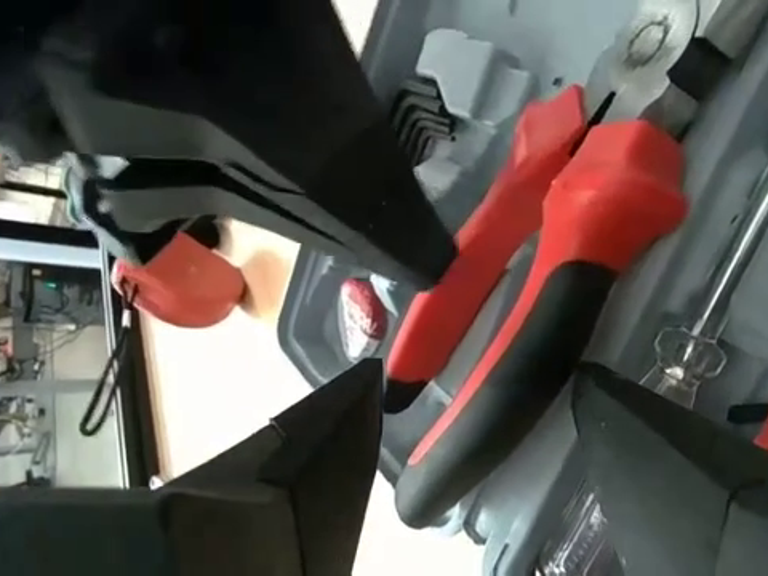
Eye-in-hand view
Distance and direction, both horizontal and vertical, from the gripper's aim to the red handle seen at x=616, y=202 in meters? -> right: 0.022; up: 0.039
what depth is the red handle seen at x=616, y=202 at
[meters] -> 0.093
